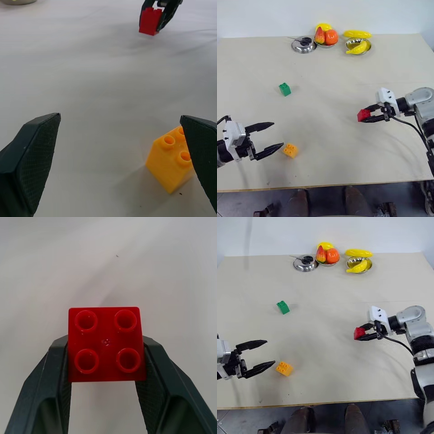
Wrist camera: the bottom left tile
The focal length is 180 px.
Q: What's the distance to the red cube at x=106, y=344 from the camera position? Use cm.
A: ~7.6 cm.
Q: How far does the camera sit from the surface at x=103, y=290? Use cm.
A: ~15.1 cm.
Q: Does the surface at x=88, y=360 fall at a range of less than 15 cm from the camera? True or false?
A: True.
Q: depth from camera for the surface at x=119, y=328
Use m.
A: ~0.075 m.
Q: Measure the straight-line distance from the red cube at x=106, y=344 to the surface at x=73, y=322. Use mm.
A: ~17 mm.
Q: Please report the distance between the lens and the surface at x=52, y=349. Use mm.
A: ~73 mm.
